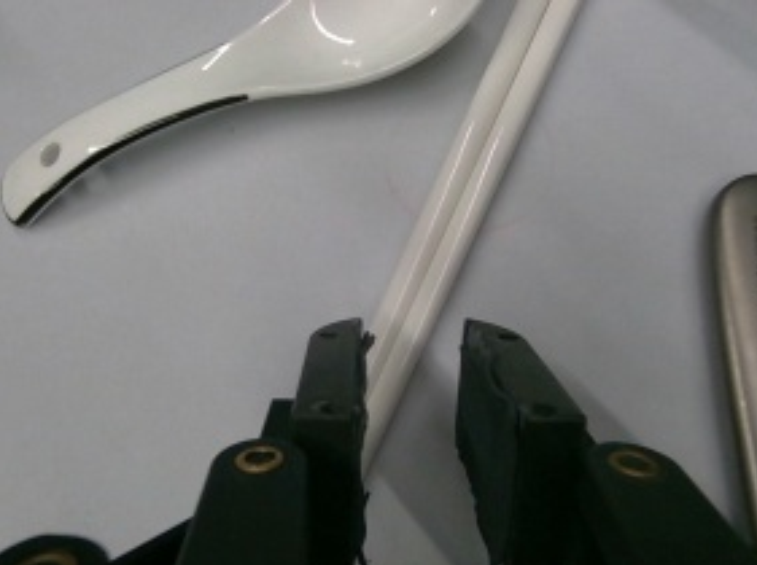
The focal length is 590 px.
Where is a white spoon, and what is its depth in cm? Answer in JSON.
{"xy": [321, 47], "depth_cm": 14.5}
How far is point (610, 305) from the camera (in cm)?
12.1
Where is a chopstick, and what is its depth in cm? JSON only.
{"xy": [518, 73], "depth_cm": 14.1}
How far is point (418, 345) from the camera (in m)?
0.12
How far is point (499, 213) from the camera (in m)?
0.13
